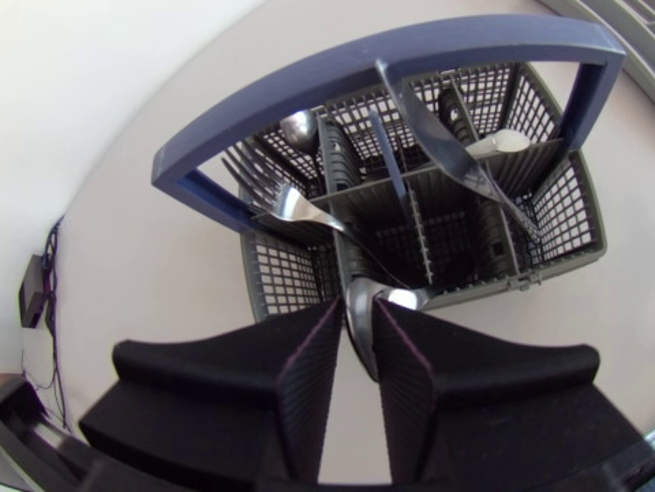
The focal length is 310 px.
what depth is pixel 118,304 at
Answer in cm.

42.6 cm

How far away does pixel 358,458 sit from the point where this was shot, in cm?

26.0 cm

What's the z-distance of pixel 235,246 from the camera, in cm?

35.1 cm

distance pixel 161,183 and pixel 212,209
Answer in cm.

4.2 cm

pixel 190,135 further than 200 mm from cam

No

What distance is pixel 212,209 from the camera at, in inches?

6.4 in

